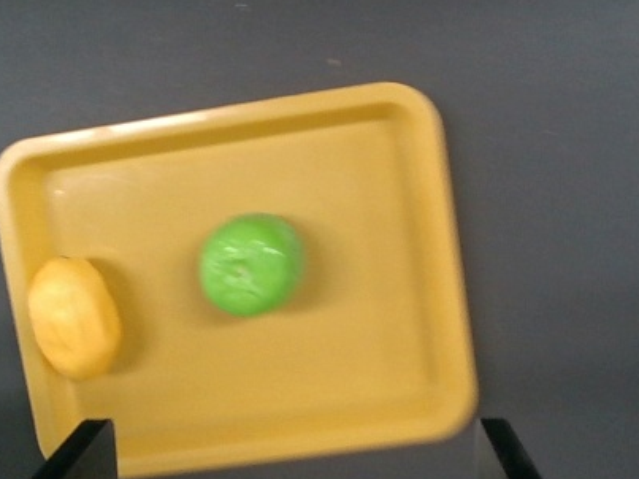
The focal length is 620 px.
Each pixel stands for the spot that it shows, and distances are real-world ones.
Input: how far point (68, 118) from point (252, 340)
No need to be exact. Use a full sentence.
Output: Going straight from point (68, 118) to point (252, 340) covers 22 centimetres.
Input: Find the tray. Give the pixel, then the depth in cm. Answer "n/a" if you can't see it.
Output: (424, 254), 46 centimetres
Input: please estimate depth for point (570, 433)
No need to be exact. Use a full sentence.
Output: In camera coordinates, point (570, 433) has a depth of 48 centimetres.
